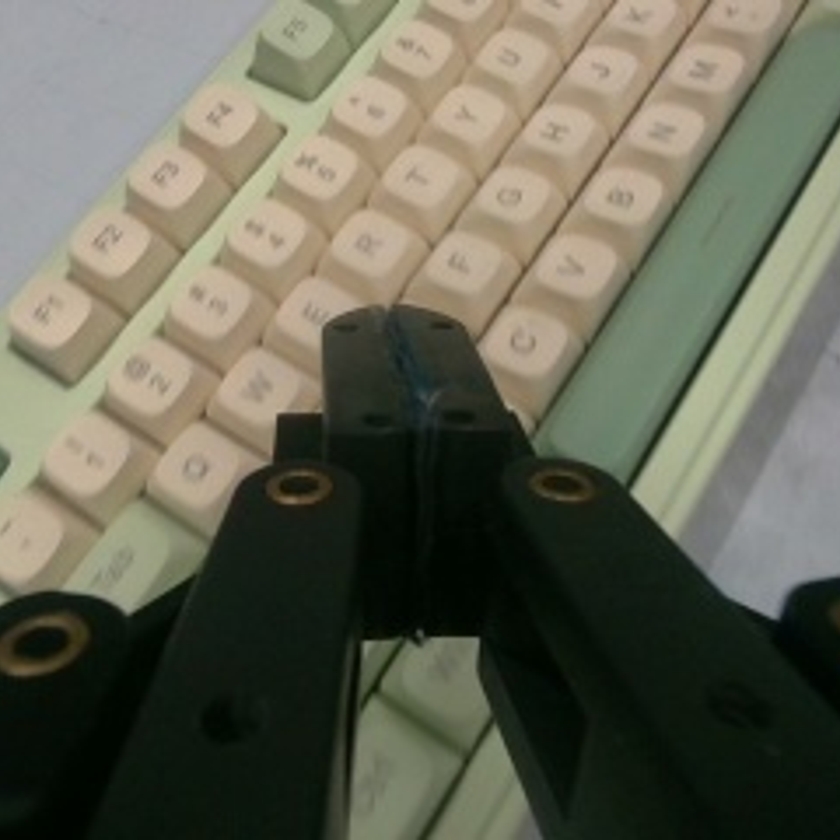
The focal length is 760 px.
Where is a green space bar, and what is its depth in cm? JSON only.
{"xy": [621, 390], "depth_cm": 13.4}
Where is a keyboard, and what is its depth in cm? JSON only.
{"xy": [572, 169], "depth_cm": 15.5}
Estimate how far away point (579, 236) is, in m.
0.15
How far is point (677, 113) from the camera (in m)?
0.15
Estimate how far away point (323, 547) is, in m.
0.07
